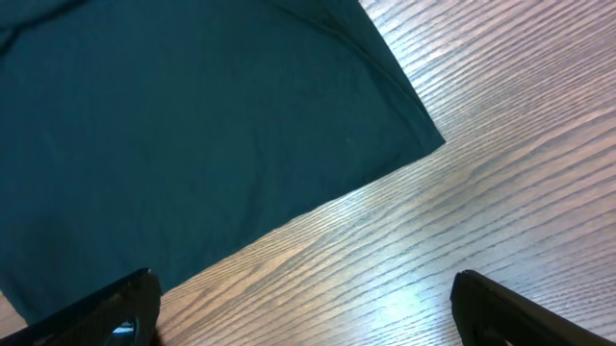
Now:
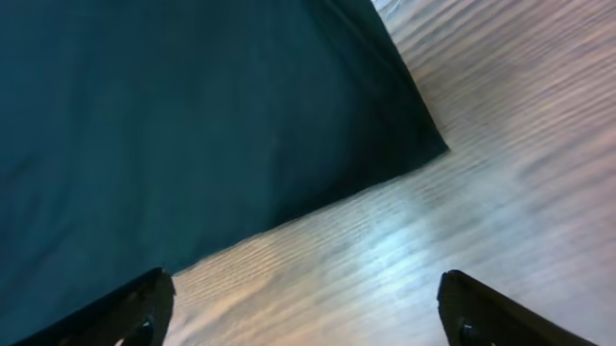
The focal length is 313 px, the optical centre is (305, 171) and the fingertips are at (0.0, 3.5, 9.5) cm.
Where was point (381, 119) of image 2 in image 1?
[403, 123]
